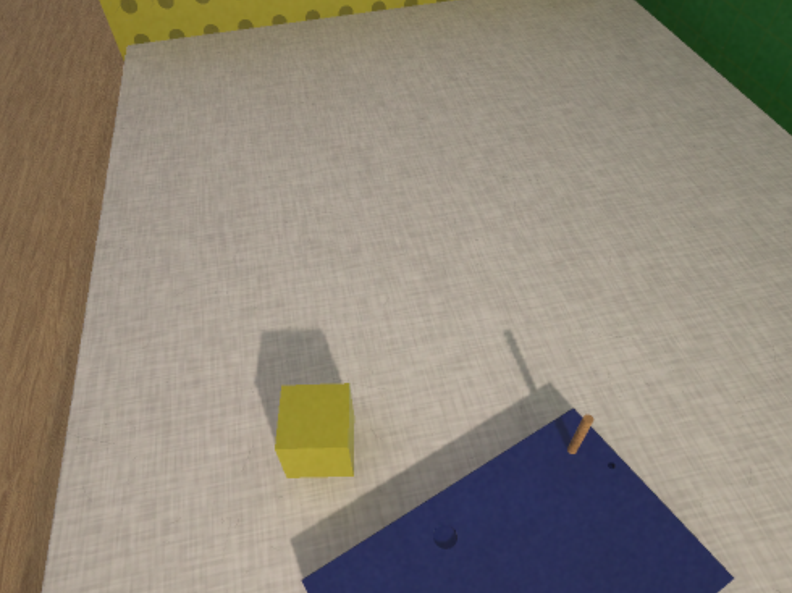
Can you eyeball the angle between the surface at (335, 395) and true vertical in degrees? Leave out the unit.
90
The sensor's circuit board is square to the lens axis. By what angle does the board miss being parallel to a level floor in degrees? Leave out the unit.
40
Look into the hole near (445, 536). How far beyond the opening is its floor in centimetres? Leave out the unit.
0.3
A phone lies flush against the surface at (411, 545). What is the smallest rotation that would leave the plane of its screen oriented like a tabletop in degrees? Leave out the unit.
0
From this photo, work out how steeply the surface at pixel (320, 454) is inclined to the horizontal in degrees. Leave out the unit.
88
